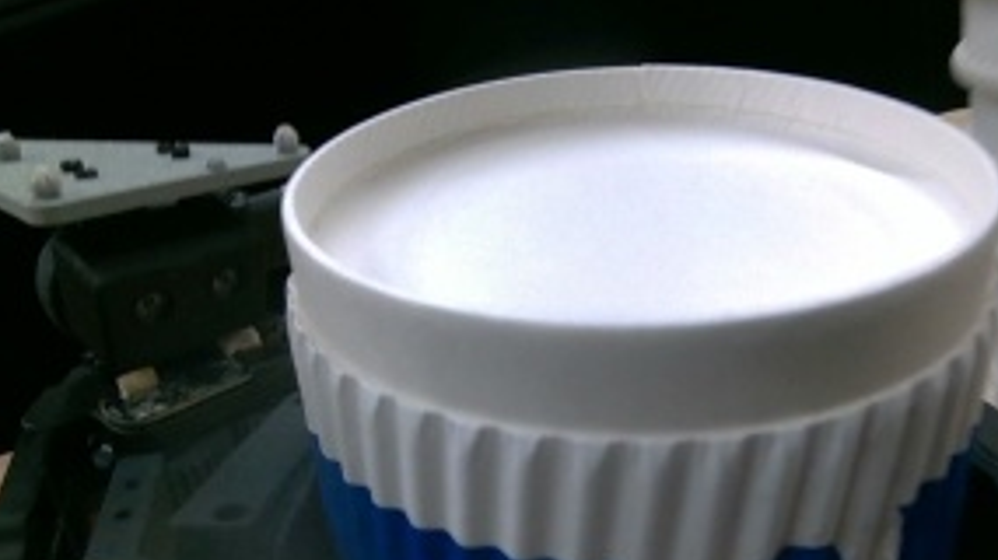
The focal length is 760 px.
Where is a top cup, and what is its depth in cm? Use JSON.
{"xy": [628, 246], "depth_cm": 6.9}
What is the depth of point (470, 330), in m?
0.051
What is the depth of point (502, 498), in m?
0.055
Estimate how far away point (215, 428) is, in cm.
18.2
